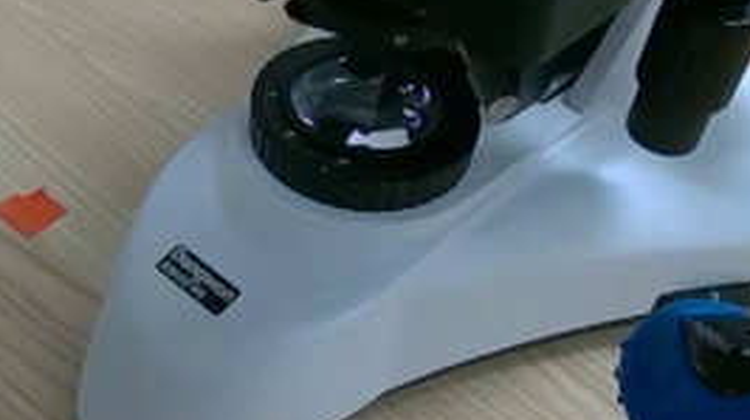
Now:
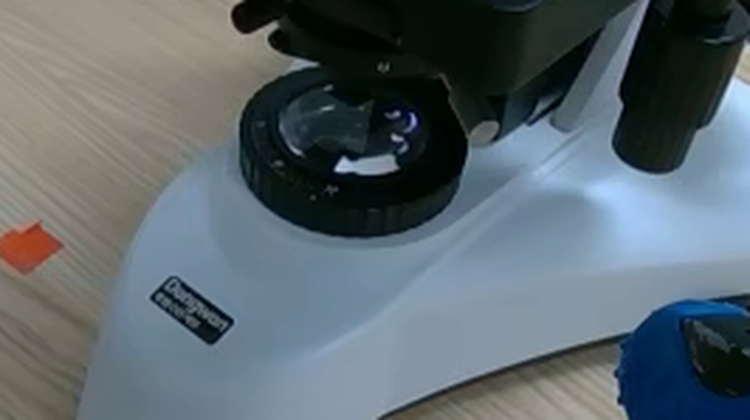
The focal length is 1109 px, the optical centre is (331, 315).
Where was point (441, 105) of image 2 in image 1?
[457, 80]
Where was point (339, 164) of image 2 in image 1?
[351, 137]
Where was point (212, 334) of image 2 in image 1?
[218, 304]
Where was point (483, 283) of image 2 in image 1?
[491, 261]
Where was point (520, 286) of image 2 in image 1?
[528, 265]
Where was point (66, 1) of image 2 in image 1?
out of view
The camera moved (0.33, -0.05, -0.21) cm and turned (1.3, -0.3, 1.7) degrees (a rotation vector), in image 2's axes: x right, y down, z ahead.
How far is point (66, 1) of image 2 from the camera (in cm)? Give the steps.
In image 1: out of view, so can't triangulate
Estimated depth ≈ 49.6 cm
